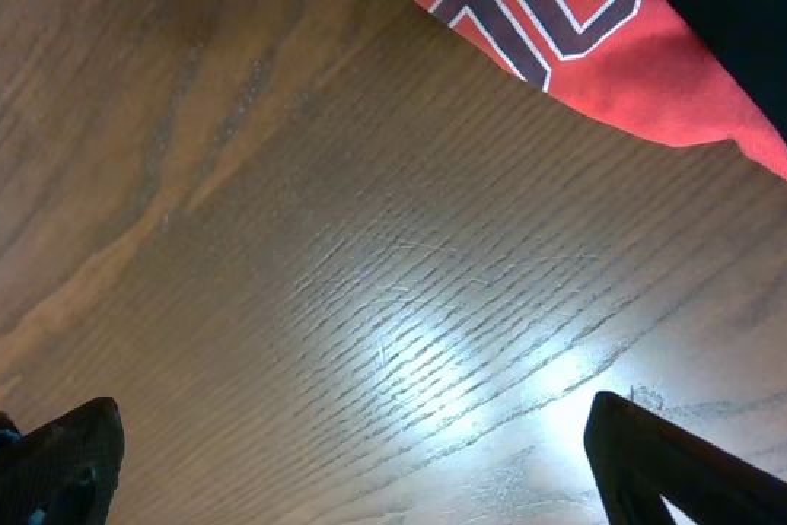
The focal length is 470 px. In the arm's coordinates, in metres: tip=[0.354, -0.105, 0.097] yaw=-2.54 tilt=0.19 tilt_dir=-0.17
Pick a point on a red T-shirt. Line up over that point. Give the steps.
Red T-shirt: pixel (611, 53)
Where the gripper would land: (386, 267)
Gap right in the image ≈ 0.073 m
Gap up in the image ≈ 0.082 m
Image right, in the arm's axes = (cos(yaw), sin(yaw)) = (cos(-2.54), sin(-2.54)) = (-0.824, -0.566)
Image up, in the arm's axes = (-sin(yaw), cos(yaw)) = (0.566, -0.824)
Move = gap right × image right + gap up × image up = 0.073 × (-0.824, -0.566) + 0.082 × (0.566, -0.824) = (-0.014, -0.109) m
New position = tip + move = (0.354, -0.105) + (-0.014, -0.109) = (0.340, -0.214) m
Length of the move = √((-0.014)² + (-0.109)²) = 0.110 m
Lined up to begin with (within 0.02 m)? 0.110 ≥ 0.02, so no
